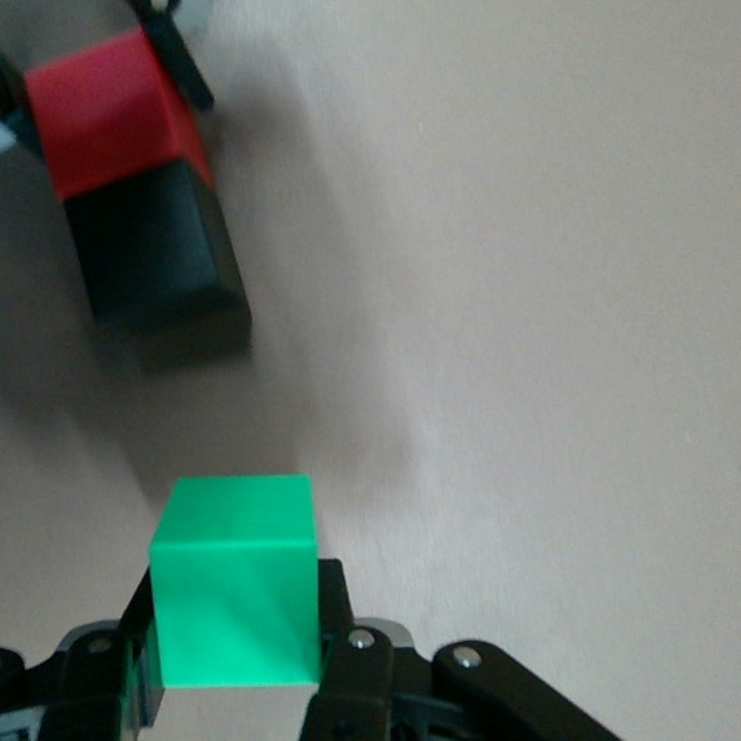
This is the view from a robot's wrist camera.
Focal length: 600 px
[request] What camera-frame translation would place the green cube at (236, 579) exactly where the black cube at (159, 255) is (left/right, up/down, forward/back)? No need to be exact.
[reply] Left by 22 mm / up by 73 mm / forward by 31 mm.
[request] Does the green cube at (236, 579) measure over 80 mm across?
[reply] No.
